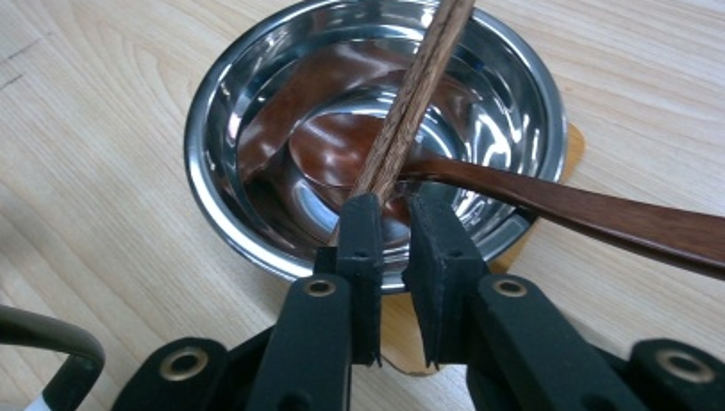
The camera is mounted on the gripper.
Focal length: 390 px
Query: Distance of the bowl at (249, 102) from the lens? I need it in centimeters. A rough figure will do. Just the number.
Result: 16
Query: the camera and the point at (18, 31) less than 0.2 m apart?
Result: No.
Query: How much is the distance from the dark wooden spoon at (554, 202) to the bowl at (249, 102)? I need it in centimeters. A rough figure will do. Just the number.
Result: 12
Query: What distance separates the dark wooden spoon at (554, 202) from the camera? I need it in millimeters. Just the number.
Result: 110
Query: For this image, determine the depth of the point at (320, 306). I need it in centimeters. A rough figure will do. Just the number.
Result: 7
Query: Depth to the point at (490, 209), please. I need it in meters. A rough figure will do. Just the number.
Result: 0.13
